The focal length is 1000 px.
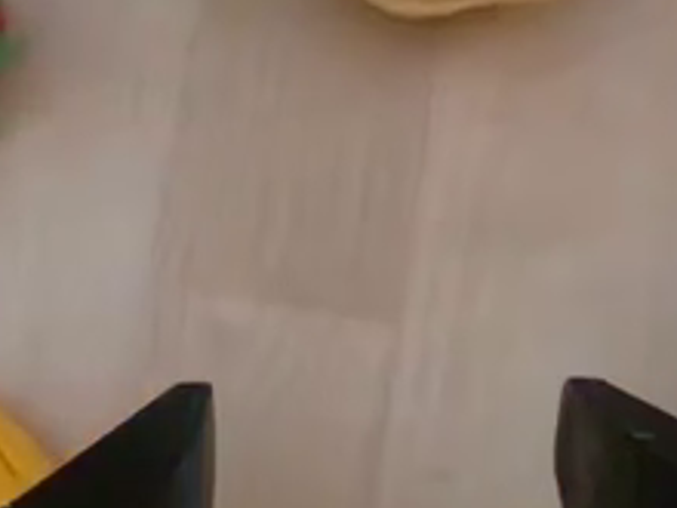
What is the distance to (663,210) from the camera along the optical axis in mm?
191

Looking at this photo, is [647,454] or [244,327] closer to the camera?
[647,454]

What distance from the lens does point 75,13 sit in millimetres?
185

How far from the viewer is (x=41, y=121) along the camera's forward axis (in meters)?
0.18

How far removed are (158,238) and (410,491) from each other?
2.49 inches

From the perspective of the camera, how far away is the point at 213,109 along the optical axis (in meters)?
0.18

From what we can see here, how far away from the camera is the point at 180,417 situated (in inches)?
3.61

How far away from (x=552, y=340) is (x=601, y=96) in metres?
0.05

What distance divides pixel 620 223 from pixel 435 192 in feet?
0.12

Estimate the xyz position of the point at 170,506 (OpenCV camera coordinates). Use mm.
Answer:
(-14, 21, 83)

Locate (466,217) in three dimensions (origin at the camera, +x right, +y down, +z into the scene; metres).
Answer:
(0.023, -0.007, 0.186)

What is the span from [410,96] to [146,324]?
0.07 m

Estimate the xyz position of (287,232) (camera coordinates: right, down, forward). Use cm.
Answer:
(-1.0, -0.4, 18.2)

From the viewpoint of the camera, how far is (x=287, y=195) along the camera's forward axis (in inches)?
7.21

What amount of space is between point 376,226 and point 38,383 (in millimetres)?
67

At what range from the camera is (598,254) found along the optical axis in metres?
0.19

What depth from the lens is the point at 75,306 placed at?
175 millimetres

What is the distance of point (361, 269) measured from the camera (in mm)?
182

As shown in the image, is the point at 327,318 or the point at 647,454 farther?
the point at 327,318
